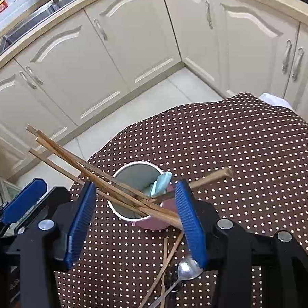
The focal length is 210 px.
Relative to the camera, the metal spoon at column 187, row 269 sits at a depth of 284 mm.
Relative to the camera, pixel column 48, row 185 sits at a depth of 1293 mm.
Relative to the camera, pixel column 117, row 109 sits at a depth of 1414 mm.
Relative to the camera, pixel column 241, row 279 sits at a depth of 54 mm.
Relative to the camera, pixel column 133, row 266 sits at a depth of 314 mm.
